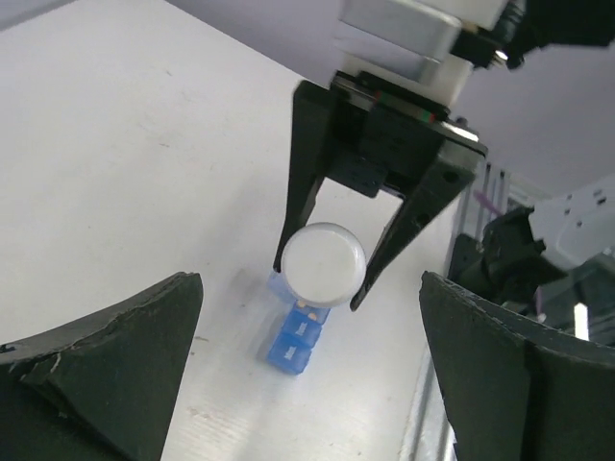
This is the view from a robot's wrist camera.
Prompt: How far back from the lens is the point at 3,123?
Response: Roughly 443 millimeters

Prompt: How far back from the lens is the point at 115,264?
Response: Roughly 393 millimeters

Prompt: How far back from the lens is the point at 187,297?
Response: Roughly 133 millimeters

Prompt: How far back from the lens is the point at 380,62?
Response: Roughly 137 millimeters

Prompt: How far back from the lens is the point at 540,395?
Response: Roughly 69 millimeters

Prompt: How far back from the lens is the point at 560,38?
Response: Roughly 205 millimeters

